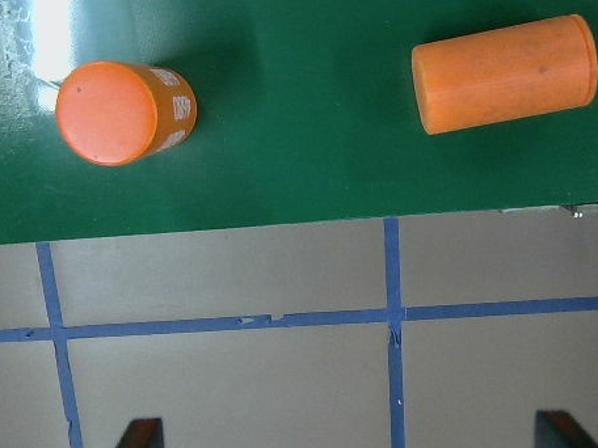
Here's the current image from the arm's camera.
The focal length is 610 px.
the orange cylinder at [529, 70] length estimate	3.3 in
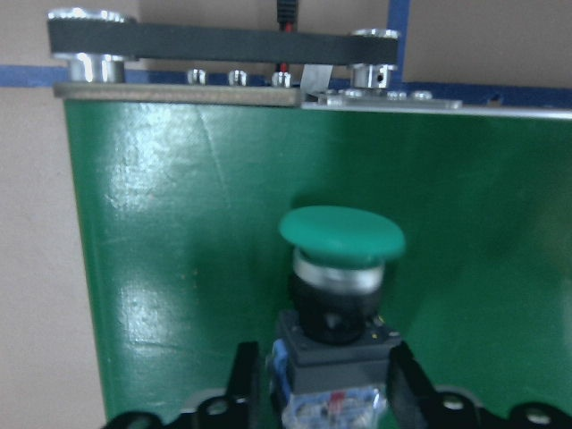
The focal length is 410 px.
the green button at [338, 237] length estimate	1.7 in
